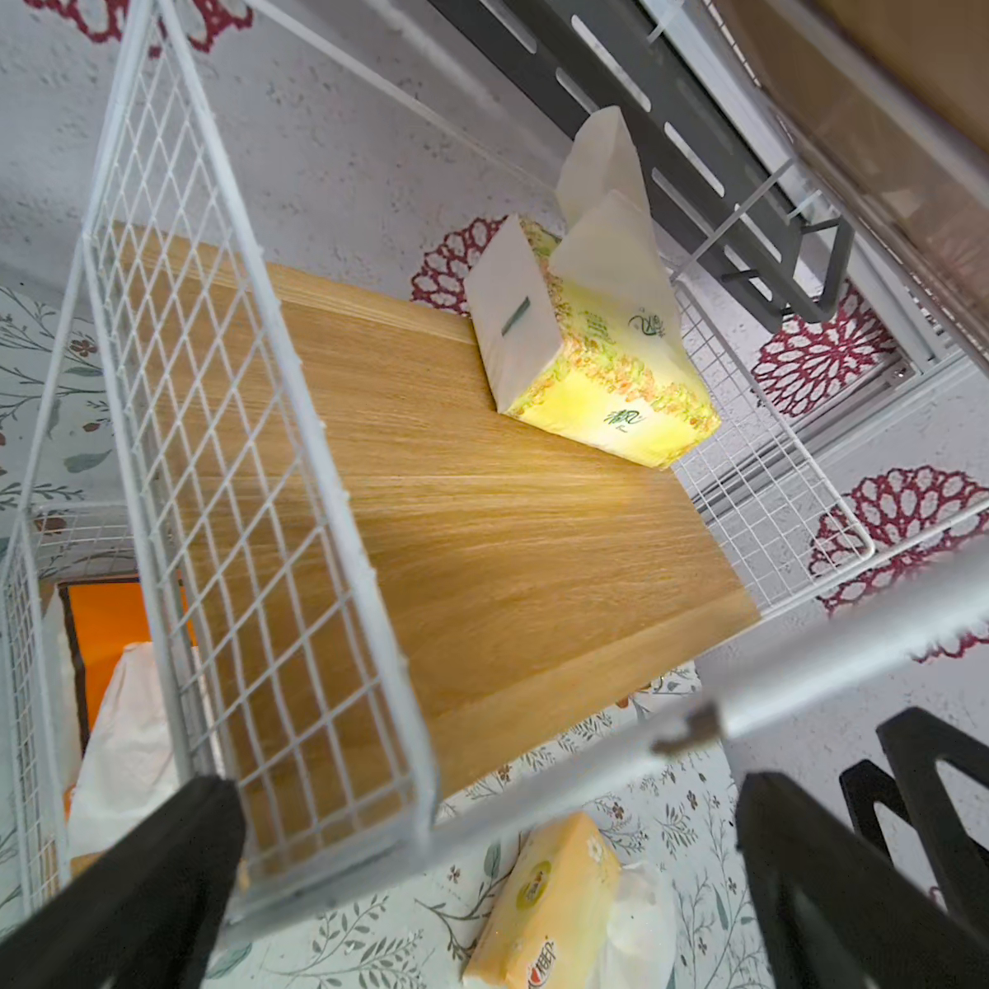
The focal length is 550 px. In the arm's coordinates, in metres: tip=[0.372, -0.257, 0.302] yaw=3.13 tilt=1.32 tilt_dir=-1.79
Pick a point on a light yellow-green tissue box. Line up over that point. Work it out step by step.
Light yellow-green tissue box: pixel (588, 365)
Where the gripper would land: (99, 970)
Gap right in the picture ≈ 0.046 m
Gap up in the picture ≈ 0.169 m
Picture right, in the arm's axes = (cos(yaw), sin(yaw)) = (cos(3.13), sin(3.13)) = (-1.000, 0.012)
Picture up, in the arm's axes = (-sin(yaw), cos(yaw)) = (-0.012, -1.000)
Move = gap right * picture right + gap up * picture up = 0.046 * (-1.000, 0.012) + 0.169 * (-0.012, -1.000) = (-0.048, -0.168) m
Target = tip + move = (0.372, -0.257) + (-0.048, -0.168) = (0.324, -0.425) m
Distance to move = sqrt((-0.048)^2 + (-0.168)^2) = 0.175 m
Already lined up (within 0.02 m)? 0.175 >= 0.02, so no
